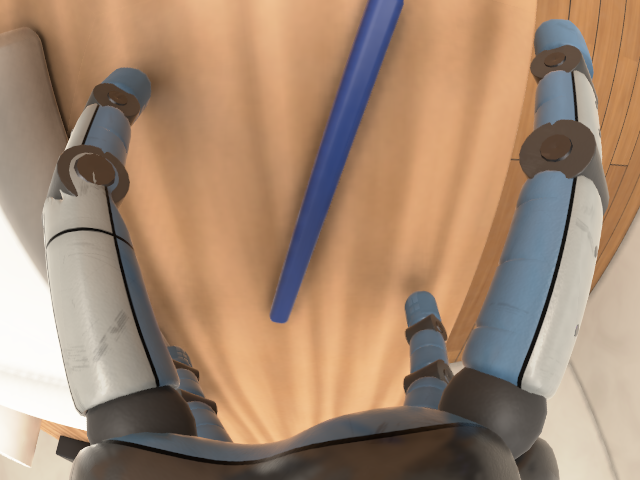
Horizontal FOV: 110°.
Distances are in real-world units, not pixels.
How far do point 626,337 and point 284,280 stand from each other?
6.688ft

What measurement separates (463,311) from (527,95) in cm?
103.5

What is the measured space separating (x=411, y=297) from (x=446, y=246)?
0.034m

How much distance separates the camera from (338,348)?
234 millimetres

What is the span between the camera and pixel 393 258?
178 mm

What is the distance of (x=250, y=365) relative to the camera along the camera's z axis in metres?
0.245

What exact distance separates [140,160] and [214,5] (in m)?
0.074

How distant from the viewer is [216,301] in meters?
0.193

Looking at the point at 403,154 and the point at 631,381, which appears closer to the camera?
the point at 403,154

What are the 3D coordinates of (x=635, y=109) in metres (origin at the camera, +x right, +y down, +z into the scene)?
(1.229, -0.508, 0.802)

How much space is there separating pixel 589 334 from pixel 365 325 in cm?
215.4

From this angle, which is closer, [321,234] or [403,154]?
[403,154]

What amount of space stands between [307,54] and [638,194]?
5.986 feet

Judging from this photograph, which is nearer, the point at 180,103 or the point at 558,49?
the point at 558,49

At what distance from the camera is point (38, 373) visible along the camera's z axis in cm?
26.5

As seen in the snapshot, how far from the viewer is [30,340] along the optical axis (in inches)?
8.61

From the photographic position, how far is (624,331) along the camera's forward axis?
122.2 cm

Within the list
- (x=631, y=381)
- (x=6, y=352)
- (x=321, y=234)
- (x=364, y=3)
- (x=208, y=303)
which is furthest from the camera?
(x=631, y=381)

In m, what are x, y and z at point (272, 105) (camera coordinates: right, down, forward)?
(-0.018, -0.052, 0.121)

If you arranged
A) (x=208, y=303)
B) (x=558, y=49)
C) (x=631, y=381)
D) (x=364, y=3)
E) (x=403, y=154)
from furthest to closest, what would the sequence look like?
(x=631, y=381), (x=208, y=303), (x=403, y=154), (x=364, y=3), (x=558, y=49)

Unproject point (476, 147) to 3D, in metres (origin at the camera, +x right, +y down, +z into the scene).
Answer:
(0.071, -0.042, 0.136)

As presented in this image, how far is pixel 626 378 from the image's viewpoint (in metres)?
1.152

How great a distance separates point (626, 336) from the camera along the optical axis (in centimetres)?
120.2
